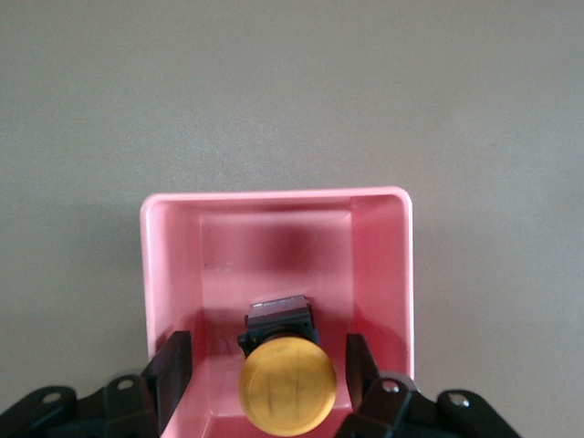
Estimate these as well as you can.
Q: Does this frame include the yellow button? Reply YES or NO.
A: YES
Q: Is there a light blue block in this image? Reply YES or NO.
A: NO
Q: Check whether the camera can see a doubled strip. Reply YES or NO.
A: NO
